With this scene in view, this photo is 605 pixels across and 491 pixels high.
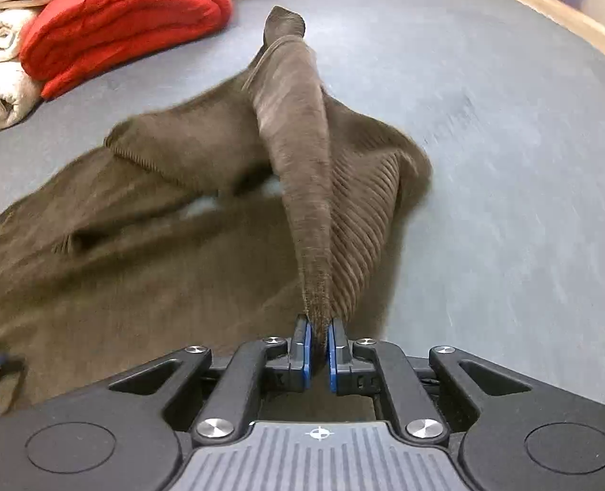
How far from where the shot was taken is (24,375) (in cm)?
27.5

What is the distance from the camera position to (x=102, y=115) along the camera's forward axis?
1.995 ft

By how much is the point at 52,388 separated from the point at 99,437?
1.040 ft

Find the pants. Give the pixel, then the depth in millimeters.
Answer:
(110, 256), 335 millimeters

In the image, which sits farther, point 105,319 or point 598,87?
point 598,87

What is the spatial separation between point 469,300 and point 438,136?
0.213m

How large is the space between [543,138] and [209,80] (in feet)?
1.799

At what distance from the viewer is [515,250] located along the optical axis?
0.267m

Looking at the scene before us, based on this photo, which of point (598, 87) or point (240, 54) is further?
point (240, 54)

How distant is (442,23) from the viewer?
613 millimetres

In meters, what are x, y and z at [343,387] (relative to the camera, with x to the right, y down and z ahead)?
(0.011, 0.039, 0.093)

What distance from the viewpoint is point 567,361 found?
199 millimetres

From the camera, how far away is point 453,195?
316mm

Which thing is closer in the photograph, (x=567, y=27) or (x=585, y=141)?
(x=585, y=141)

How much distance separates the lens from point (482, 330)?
0.233 m

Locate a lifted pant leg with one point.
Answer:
[305, 160]

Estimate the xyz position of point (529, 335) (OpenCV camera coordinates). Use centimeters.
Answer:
(16.7, 6.7, 22.0)

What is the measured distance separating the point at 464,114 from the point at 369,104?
4.89 inches

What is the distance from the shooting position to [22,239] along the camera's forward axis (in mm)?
403
